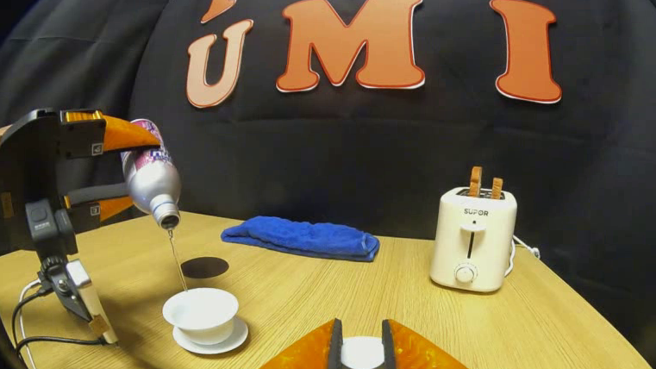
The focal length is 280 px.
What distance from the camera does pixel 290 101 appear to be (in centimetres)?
66.8

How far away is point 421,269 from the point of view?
467mm

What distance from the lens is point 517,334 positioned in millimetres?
223

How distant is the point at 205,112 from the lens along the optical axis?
0.788m

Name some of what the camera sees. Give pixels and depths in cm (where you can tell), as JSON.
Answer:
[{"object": "white teacup lid", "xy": [364, 355], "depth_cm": 10.6}, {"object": "cable", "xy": [33, 339]}, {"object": "cream toaster", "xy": [472, 237], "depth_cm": 34.0}, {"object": "blue cloth", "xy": [296, 237], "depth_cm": 58.2}]

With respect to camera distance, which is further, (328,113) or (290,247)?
(328,113)

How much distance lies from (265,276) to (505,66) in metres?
0.654

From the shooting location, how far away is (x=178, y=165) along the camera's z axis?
0.879 meters

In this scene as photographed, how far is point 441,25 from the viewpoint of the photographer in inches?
18.20

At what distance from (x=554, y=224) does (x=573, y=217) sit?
0.052m

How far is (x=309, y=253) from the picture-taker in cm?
55.5

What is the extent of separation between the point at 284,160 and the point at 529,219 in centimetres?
61.3

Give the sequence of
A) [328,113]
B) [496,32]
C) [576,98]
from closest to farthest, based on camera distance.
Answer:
[576,98] < [496,32] < [328,113]

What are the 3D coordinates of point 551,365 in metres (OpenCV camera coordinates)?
(0.224, 0.210, 0.148)

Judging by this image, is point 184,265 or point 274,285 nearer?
point 274,285

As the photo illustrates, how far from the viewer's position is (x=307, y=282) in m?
0.436

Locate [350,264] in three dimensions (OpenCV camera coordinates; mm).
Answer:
(42, 176, 514)

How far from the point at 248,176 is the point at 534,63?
0.773 m
